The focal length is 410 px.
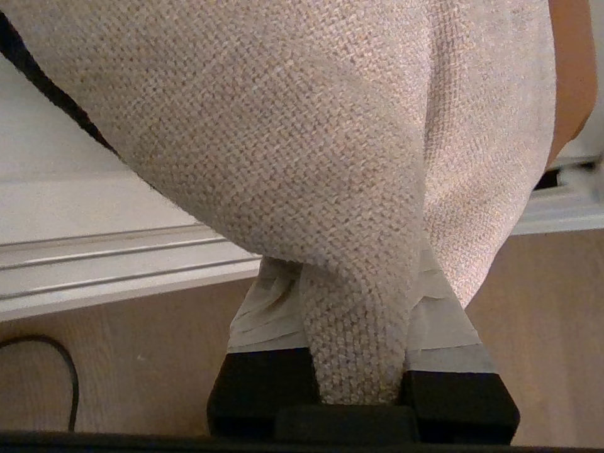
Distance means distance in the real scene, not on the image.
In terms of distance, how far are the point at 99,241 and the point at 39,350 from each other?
0.18 metres

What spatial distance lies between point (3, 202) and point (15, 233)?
4.5cm

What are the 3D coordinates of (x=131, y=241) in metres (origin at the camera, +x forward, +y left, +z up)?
(0.638, 0.264, -0.024)

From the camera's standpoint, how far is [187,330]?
72.5 centimetres

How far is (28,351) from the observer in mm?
600

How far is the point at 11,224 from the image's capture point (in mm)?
556

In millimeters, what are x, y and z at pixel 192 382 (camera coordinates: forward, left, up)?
(715, 191, -274)

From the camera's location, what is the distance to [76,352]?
24.80 inches

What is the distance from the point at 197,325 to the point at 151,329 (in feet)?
0.26

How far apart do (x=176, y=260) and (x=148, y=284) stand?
5.7 centimetres

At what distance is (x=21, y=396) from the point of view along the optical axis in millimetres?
585

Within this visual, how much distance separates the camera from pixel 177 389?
69.9cm

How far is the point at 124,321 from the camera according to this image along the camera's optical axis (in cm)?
67.3

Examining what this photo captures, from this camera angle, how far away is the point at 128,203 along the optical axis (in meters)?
0.64

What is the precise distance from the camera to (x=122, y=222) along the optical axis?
25.00 inches

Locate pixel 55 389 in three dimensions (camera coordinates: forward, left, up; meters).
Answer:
(0.608, 0.368, -0.244)
